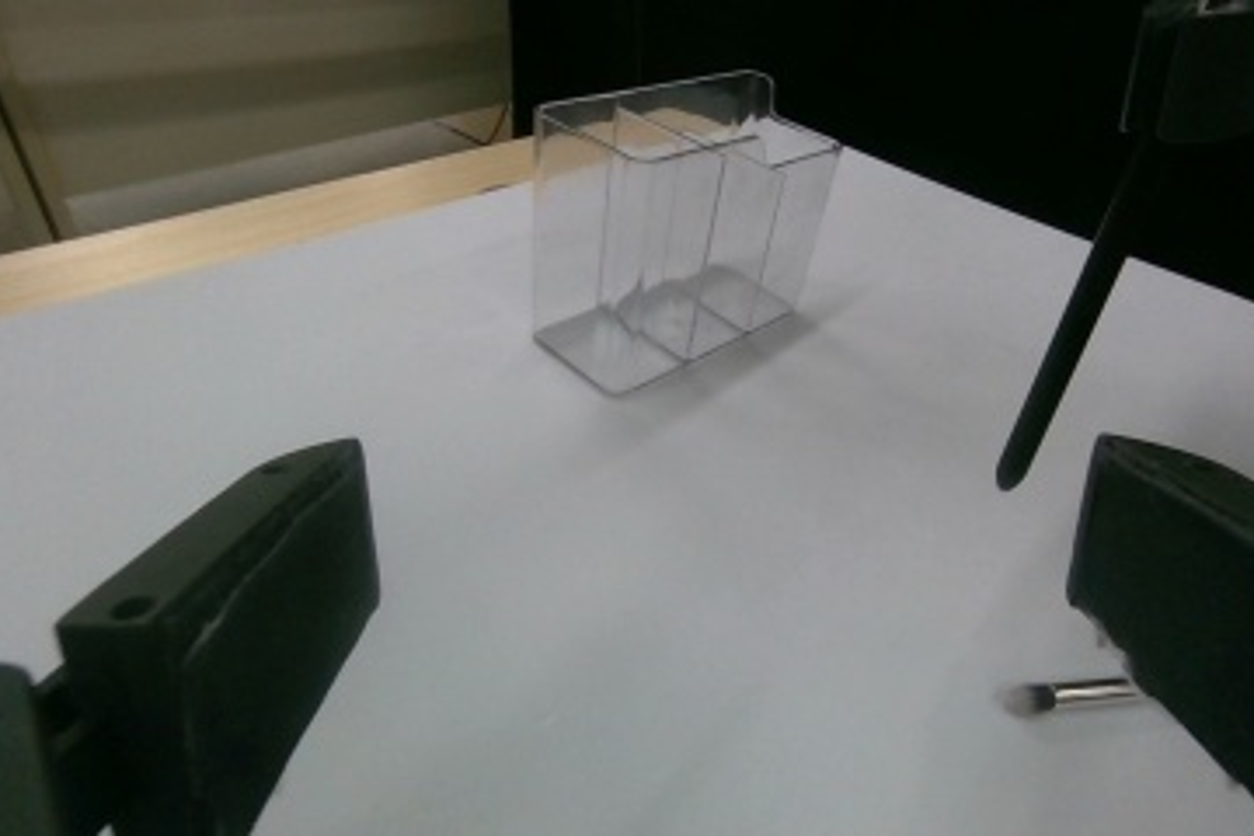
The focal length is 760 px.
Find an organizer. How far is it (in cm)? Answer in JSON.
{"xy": [684, 179], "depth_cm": 26.1}
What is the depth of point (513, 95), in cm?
135.0
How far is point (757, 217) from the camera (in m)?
0.307
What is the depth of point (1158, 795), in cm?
20.5
